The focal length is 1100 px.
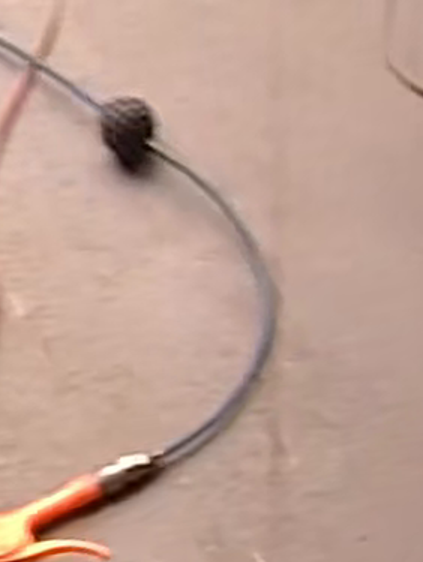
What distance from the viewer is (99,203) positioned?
1.138 m

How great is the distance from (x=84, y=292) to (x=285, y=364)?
0.683 feet

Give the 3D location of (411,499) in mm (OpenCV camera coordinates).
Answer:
(171, 186, 916)

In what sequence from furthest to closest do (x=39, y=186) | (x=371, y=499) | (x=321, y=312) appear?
(x=39, y=186)
(x=321, y=312)
(x=371, y=499)

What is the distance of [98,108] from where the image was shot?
3.756 feet

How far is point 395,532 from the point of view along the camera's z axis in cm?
90.0

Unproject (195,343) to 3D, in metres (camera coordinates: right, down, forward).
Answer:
(-0.015, 0.059, 1.018)

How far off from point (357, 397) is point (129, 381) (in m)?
0.210

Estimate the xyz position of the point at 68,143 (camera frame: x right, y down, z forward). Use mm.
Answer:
(-150, -143, 1190)

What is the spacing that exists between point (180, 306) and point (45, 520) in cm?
24.5

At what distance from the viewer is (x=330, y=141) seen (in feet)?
3.728

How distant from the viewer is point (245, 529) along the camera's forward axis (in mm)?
907

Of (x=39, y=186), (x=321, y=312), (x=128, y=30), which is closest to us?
(x=321, y=312)

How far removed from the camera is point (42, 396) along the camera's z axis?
101.4 centimetres

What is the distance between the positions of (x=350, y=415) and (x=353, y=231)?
0.692 ft

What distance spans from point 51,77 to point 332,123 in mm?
319

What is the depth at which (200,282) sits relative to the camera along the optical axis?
1.053 metres

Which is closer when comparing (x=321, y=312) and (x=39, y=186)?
(x=321, y=312)

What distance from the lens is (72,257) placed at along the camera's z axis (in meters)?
1.089

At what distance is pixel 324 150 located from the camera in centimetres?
113.3

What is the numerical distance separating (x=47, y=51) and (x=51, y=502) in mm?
572

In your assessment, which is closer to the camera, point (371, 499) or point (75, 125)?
point (371, 499)

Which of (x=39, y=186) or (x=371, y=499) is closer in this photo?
(x=371, y=499)
